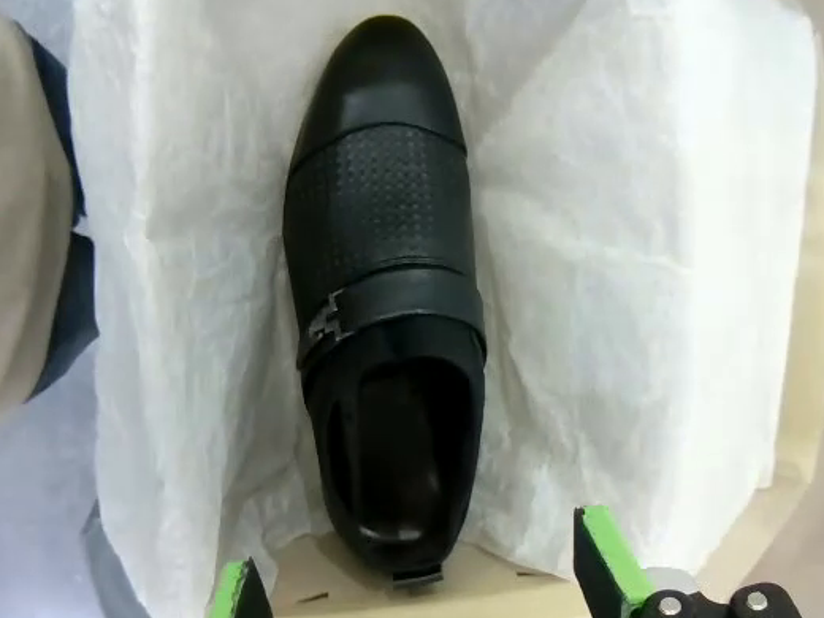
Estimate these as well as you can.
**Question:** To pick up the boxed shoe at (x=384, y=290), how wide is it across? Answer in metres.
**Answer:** About 0.078 m.

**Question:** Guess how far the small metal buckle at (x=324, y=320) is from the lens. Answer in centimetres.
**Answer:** About 22.8 cm.

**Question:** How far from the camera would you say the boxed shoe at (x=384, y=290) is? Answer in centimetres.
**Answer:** About 22.0 cm.

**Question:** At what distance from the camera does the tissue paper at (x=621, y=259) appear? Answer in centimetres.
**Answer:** About 22.1 cm.

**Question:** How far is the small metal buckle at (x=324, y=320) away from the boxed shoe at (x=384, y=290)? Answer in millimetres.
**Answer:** About 28 mm.

